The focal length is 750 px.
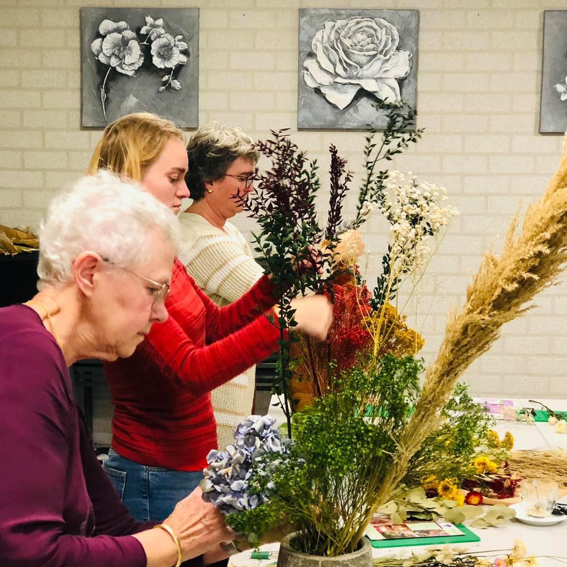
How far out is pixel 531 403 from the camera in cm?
302

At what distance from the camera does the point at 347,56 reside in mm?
4430

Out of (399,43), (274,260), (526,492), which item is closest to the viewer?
(274,260)

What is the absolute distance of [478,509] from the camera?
1678mm

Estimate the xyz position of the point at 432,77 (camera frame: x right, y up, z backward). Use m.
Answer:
(0.89, 1.22, -4.48)

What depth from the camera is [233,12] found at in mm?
4488

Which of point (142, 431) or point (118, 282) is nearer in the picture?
point (118, 282)

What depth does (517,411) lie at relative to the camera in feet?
9.04

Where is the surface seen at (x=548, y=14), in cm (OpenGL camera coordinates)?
(155, 157, -440)

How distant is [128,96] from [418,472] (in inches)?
150

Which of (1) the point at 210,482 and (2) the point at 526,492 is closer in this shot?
(1) the point at 210,482

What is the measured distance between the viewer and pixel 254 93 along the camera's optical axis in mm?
4523

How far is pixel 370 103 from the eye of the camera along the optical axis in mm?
4441

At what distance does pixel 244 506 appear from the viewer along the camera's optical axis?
3.50 ft

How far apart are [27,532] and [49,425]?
138mm

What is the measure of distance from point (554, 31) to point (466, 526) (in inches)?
142

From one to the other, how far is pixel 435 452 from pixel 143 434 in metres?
0.86

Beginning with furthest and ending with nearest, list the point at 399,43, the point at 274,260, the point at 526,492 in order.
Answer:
the point at 399,43
the point at 526,492
the point at 274,260

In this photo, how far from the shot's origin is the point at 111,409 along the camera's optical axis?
15.3ft

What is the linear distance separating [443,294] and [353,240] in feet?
11.1

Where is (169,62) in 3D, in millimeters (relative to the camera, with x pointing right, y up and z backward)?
(-680, 1314, -4480)

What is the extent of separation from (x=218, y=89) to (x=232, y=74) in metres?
0.12

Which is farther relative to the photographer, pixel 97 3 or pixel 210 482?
pixel 97 3
